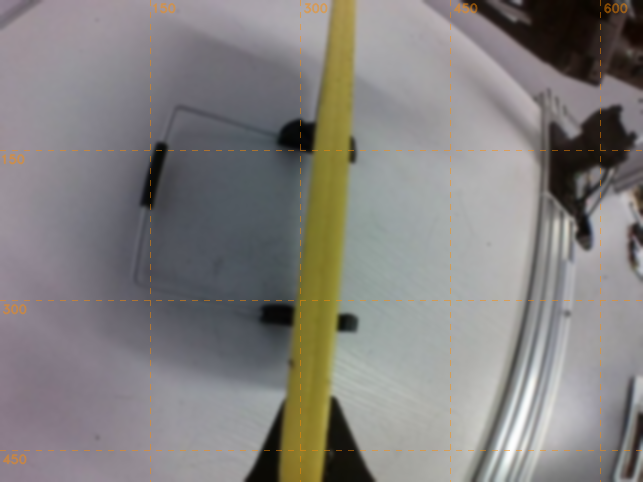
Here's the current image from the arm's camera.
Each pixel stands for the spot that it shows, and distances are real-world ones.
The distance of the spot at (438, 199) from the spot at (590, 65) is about 9 inches.
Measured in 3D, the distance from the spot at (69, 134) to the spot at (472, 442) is 19 inches.
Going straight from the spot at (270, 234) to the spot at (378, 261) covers 4 inches.
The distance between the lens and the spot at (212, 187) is 11 inches.
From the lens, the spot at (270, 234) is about 11 inches away.
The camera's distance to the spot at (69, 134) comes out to 9 inches.
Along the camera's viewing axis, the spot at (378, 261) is 12 inches out.
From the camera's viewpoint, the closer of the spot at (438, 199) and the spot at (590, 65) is the spot at (590, 65).
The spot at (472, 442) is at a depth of 11 inches.
